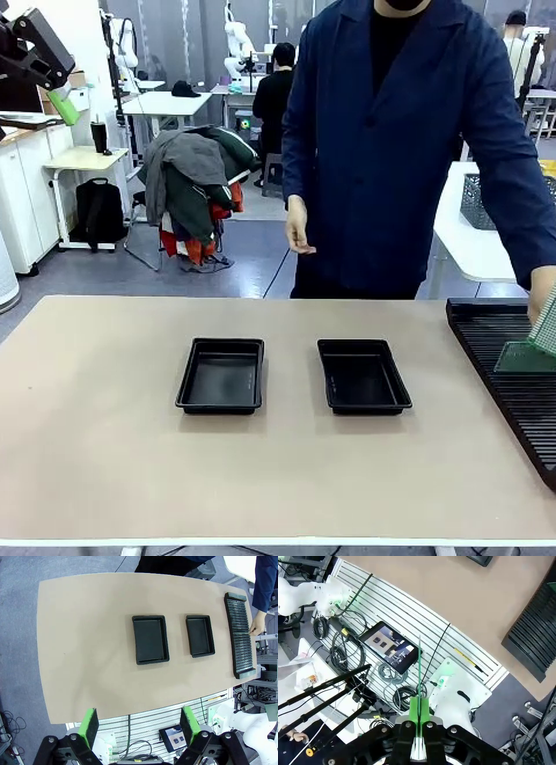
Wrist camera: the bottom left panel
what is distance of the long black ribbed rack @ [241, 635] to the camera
0.76m.
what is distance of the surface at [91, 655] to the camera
0.58m.
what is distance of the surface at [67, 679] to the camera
0.55m.
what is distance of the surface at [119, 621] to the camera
0.60m.
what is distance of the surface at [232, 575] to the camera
1.92m.
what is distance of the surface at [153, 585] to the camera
0.63m.
